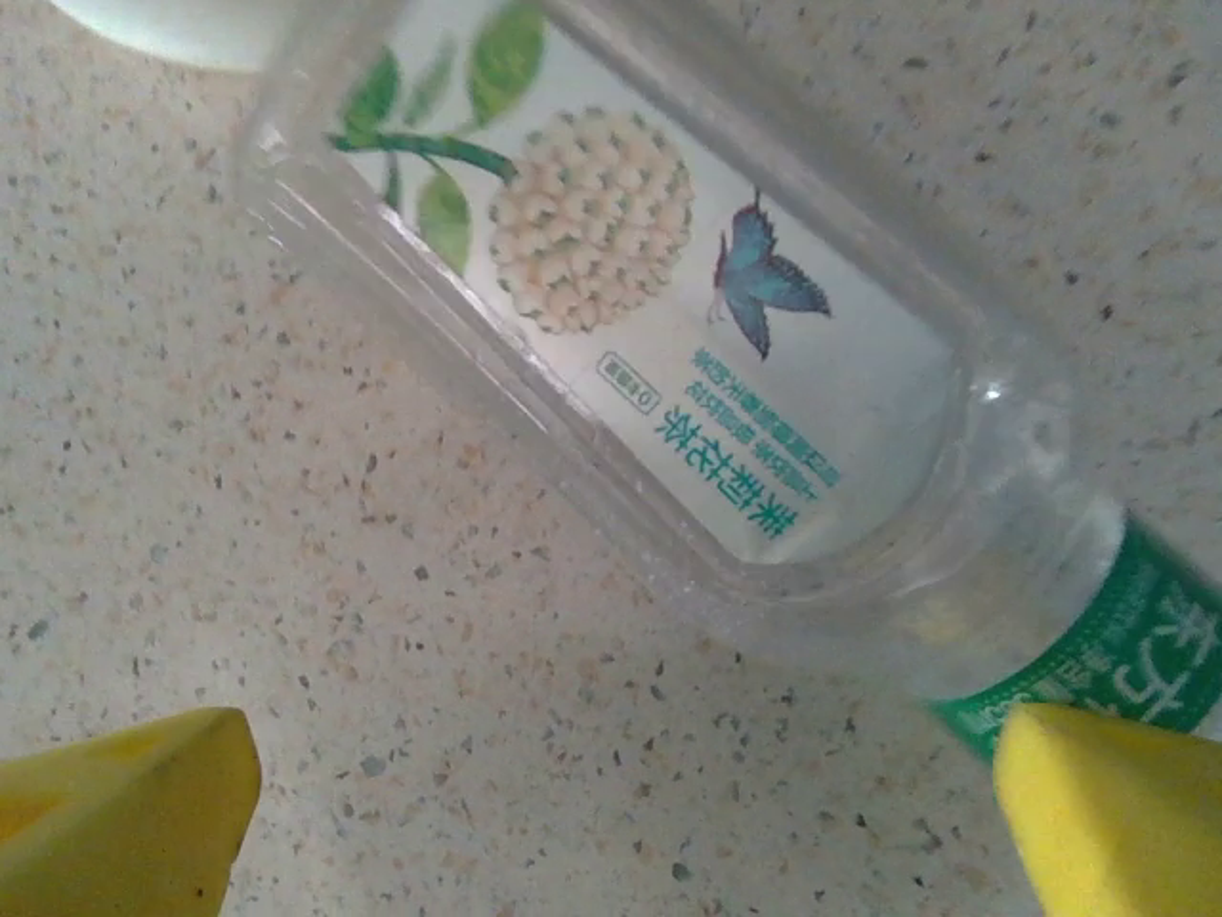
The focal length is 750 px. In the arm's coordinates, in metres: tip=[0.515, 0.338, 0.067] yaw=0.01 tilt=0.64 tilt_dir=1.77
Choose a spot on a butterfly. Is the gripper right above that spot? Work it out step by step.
Butterfly: pixel (753, 277)
Where the gripper would land: (660, 692)
Error right in the image ~ 0.018 m
Error up in the image ~ 0.054 m
Image right, in the arm's axes = (cos(yaw), sin(yaw)) = (cos(0.01), sin(0.01)) = (1.000, 0.010)
Image up, in the arm's axes = (-sin(yaw), cos(yaw)) = (-0.010, 1.000)
Move = error right * image right + error up * image up = 0.018 * (1.000, 0.010) + 0.054 * (-0.010, 1.000) = (0.017, 0.054) m
Target = tip + move = (0.515, 0.338) + (0.017, 0.054) = (0.532, 0.392) m
Length of the move = sqrt(0.017**2 + 0.054**2) = 0.057 m
Lined up (within 0.02 m)? 0.057 >= 0.02, so no
